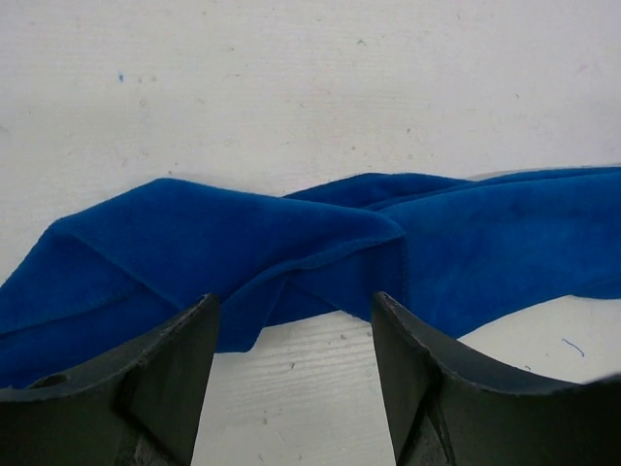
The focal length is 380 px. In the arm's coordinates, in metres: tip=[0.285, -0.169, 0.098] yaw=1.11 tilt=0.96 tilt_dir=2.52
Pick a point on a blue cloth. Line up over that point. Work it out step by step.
Blue cloth: at (469, 252)
Going straight down, the gripper lands at: (272, 290)
Offset right in the image ≈ 0.137 m
Offset up in the image ≈ 0.025 m
Image right, in the arm's axes = (cos(yaw), sin(yaw)) = (cos(1.11), sin(1.11)) = (0.445, 0.896)
Image up, in the arm's axes = (-sin(yaw), cos(yaw)) = (-0.896, 0.445)
Move = offset right × image right + offset up × image up = 0.137 × (0.445, 0.896) + 0.025 × (-0.896, 0.445) = (0.039, 0.134) m
New position = tip + move = (0.285, -0.169) + (0.039, 0.134) = (0.324, -0.035) m
Length of the move = √(0.039² + 0.134²) = 0.140 m
Lined up before moving (within 0.02 m)? 0.140 ≥ 0.02, so no
